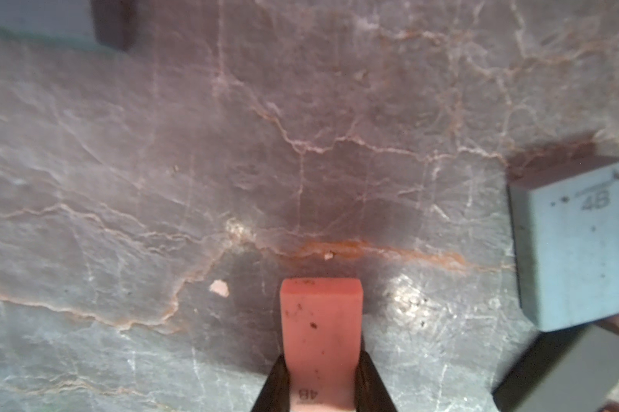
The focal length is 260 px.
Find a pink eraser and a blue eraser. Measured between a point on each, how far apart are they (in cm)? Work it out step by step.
Pink eraser: pixel (321, 303), depth ≈ 7.8 cm
Blue eraser: pixel (568, 201), depth ≈ 6.7 cm
Difference in the image plane ≈ 7.0 cm
Depth difference = 7.8 − 6.7 = 1.1 cm
Distance = √(difference in the image plane² + depth difference²) = √(7.0² + 1.1²) = 7.1 cm
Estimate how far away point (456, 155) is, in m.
0.073
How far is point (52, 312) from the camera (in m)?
0.091
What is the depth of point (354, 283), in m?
0.081
